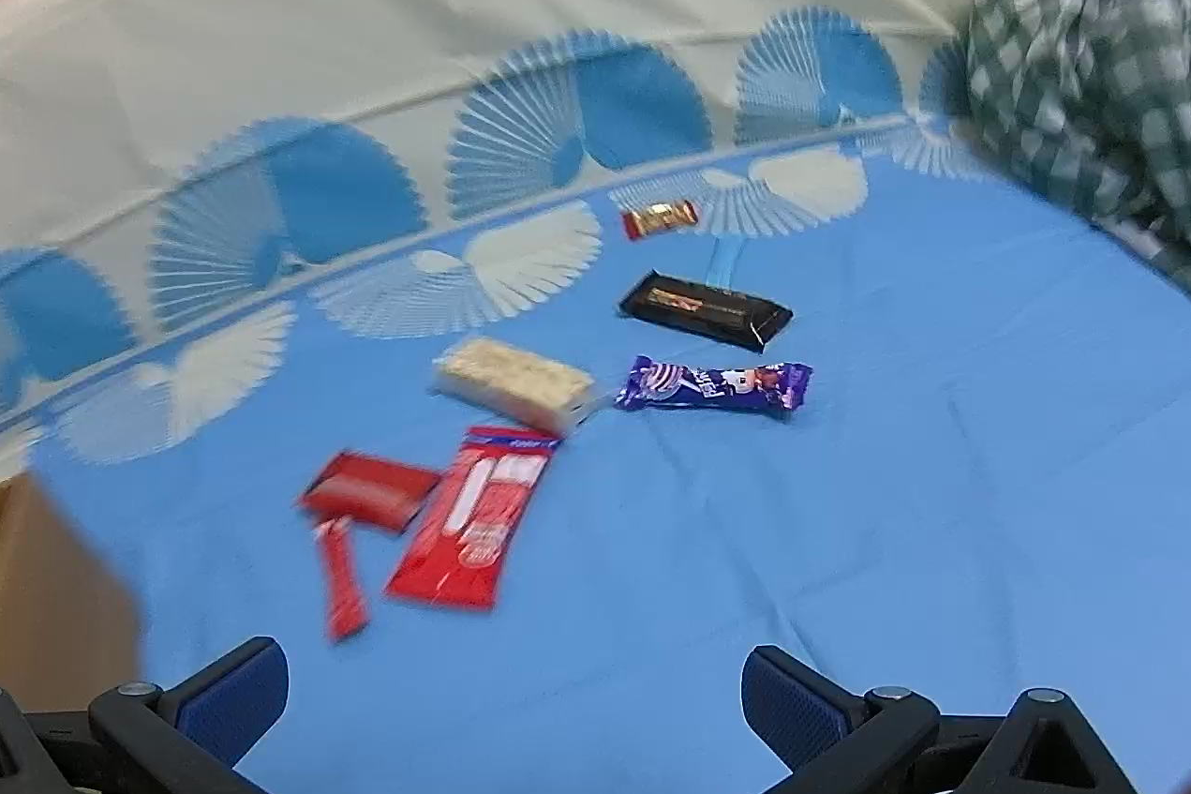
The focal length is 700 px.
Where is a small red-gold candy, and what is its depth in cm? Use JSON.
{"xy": [659, 217], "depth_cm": 60.3}
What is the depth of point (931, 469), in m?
0.346
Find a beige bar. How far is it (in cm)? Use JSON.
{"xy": [513, 380], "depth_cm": 44.9}
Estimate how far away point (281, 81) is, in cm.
52.6
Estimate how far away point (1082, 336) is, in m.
0.386
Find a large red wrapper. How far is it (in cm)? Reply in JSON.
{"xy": [476, 516], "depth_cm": 39.7}
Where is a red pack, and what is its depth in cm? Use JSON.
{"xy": [368, 487], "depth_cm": 43.0}
